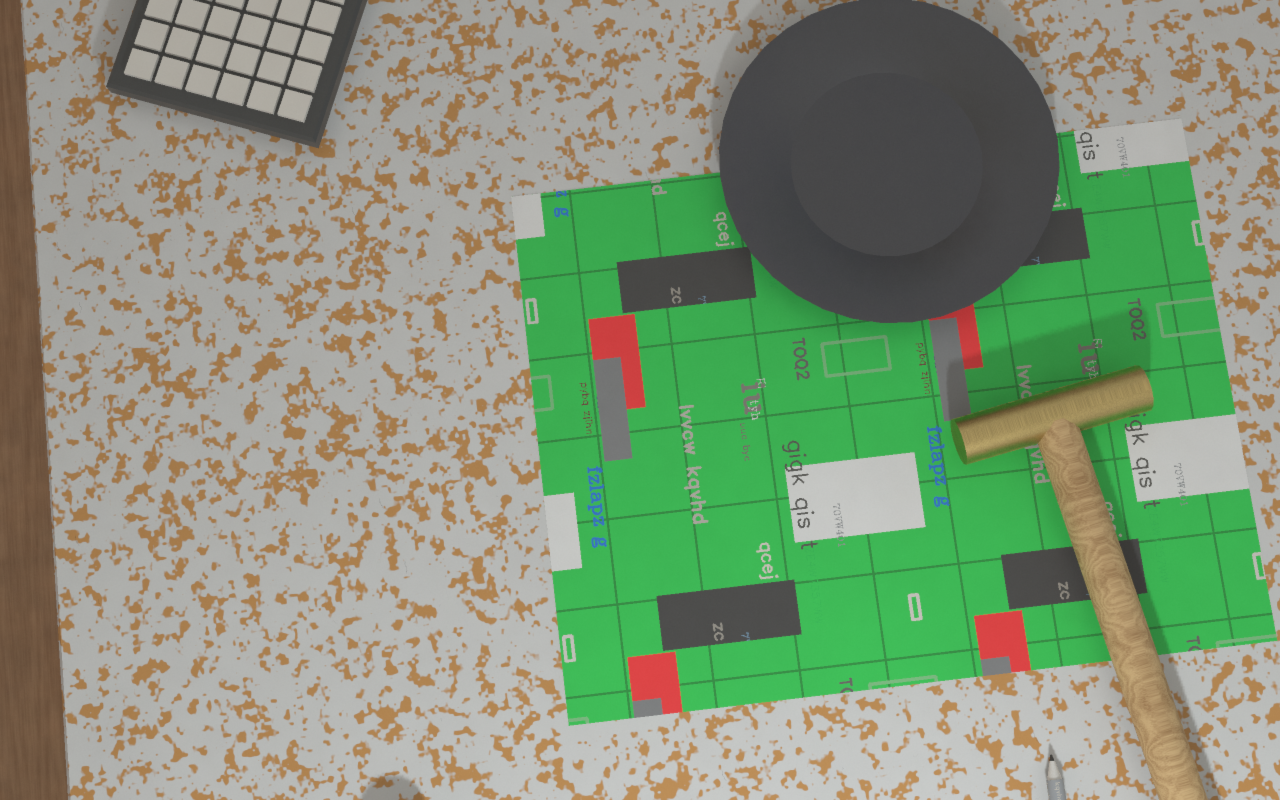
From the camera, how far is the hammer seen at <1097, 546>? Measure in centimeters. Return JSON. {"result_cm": 99.2}
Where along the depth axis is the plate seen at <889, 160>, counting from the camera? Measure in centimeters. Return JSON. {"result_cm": 105.7}
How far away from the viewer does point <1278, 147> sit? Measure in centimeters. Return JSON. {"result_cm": 106.1}
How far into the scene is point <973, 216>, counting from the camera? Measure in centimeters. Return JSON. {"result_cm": 104.9}
